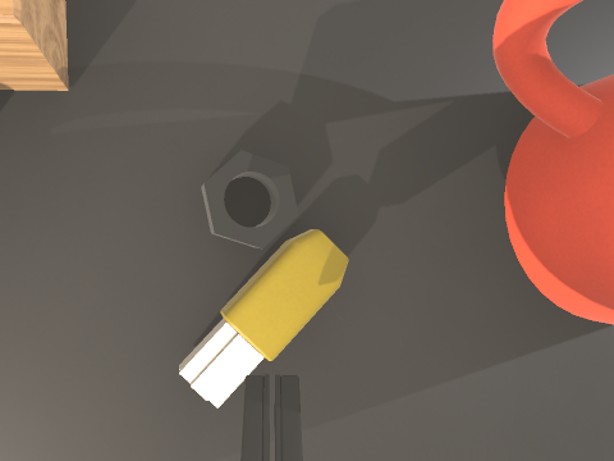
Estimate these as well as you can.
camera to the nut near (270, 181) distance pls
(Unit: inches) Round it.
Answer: 5
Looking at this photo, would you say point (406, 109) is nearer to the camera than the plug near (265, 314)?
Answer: Nope
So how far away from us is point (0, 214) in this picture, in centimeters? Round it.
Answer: 11
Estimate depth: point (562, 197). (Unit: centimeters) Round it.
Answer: 12
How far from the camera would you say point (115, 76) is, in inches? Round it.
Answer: 5
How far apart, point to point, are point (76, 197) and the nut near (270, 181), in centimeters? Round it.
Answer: 4
